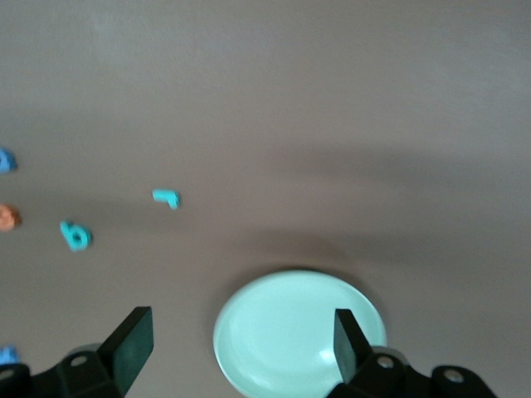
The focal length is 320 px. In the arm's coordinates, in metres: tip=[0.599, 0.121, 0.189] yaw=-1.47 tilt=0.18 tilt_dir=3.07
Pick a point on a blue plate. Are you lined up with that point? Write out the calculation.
Blue plate: at (274, 331)
Going straight down, the gripper lands at: (260, 204)
Error right in the image ≈ 0.014 m
Error up in the image ≈ -0.161 m
Image right, in the arm's axes = (cos(yaw), sin(yaw)) = (cos(-1.47), sin(-1.47)) = (0.101, -0.995)
Image up, in the arm's axes = (-sin(yaw), cos(yaw)) = (0.995, 0.101)
Move = error right × image right + error up × image up = 0.014 × (0.101, -0.995) + (-0.161) × (0.995, 0.101) = (-0.159, -0.030) m
Goal = tip + move = (0.599, 0.121) + (-0.159, -0.030) = (0.440, 0.091) m
Distance to move = √((-0.159)² + (-0.030)²) = 0.162 m
Lined up (within 0.02 m)? 0.162 ≥ 0.02, so no
